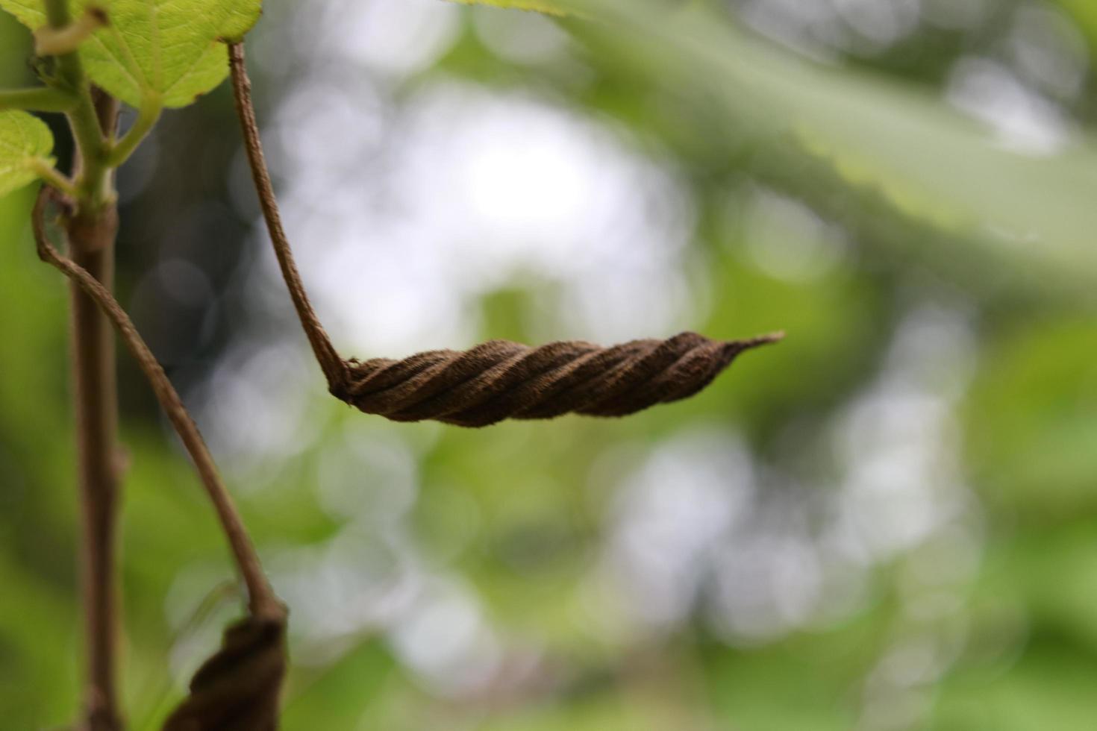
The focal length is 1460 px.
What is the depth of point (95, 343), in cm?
16.6
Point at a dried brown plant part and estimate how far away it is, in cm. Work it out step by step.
Position in the image: (488, 363)
Edges: (282, 271), (681, 398)
Span in pixels = sqrt((681 - 282)**2 + (398 - 271)**2) = 419 px
Physical span ~ 4.0 cm
Depth = focal length * physical span / span in pixels = 1460 * 4.0 / 419 = 13.9 cm
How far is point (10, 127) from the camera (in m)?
0.155
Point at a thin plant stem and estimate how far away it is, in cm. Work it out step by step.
Position in the image: (174, 415)
Edges: (39, 194), (283, 615)
Span in pixels = sqrt((283 - 39)**2 + (615 - 194)**2) = 487 px
Physical span ~ 5.0 cm
Depth = focal length * physical span / span in pixels = 1460 * 5.0 / 487 = 15.0 cm
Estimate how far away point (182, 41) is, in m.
0.152
